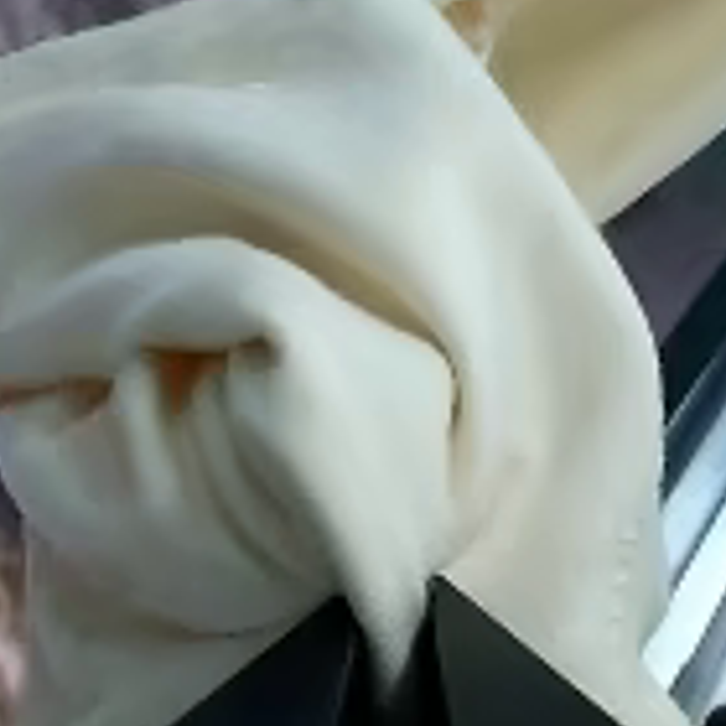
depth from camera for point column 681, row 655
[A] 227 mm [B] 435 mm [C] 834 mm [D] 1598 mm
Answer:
[C] 834 mm
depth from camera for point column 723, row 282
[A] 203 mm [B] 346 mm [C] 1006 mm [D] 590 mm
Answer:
[C] 1006 mm
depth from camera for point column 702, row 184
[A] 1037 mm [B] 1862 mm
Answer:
[A] 1037 mm
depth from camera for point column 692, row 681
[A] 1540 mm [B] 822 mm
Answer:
[B] 822 mm
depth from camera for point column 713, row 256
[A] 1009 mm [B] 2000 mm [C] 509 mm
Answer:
[A] 1009 mm
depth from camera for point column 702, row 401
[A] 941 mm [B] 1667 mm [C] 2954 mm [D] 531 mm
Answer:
[A] 941 mm
